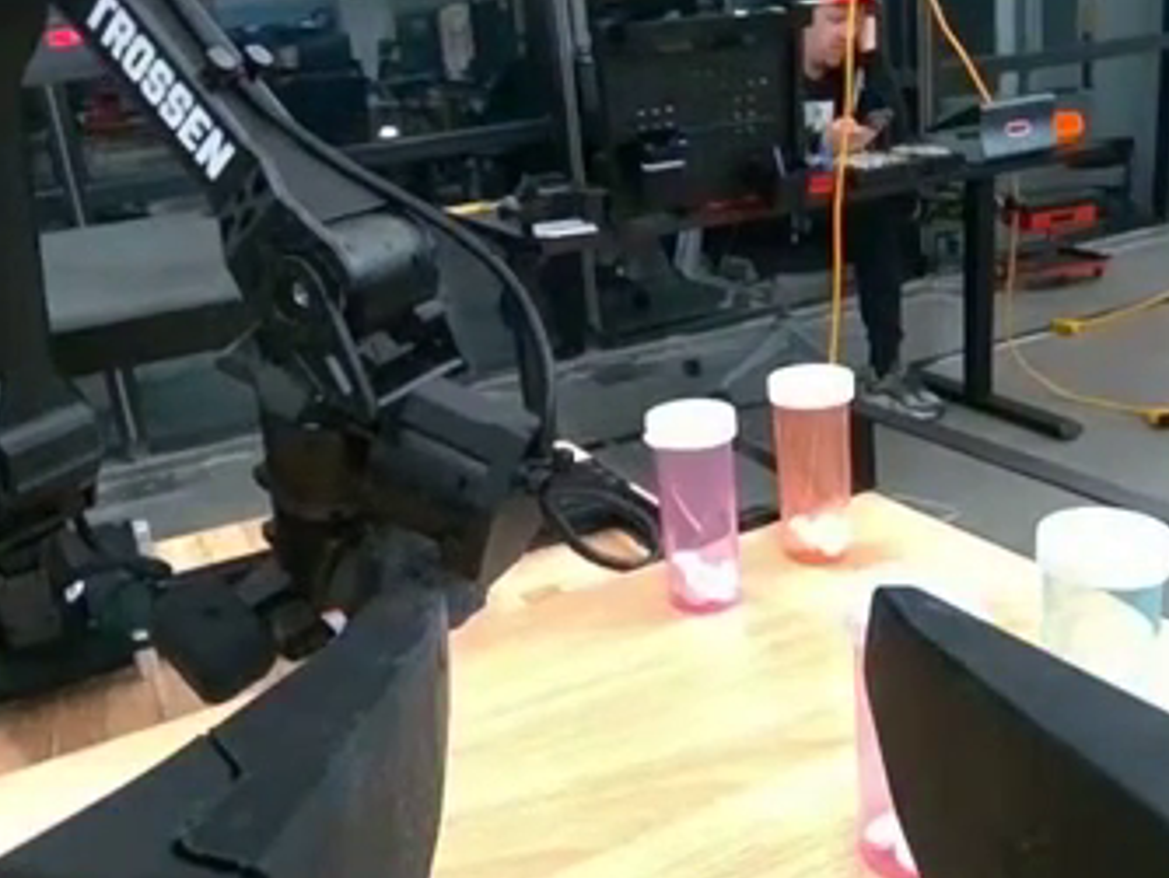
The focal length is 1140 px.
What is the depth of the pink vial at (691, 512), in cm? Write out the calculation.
Real span ≈ 6.5 cm
Edges: (691, 400), (691, 610)
Span in pixels = 610 − 400 = 210 px
Distance = focal length × real span ÷ span in pixels = 1140 × 6.5 ÷ 210 = 35.3 cm
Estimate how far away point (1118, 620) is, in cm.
23.3
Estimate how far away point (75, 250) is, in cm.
127.2
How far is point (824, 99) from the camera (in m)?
2.641
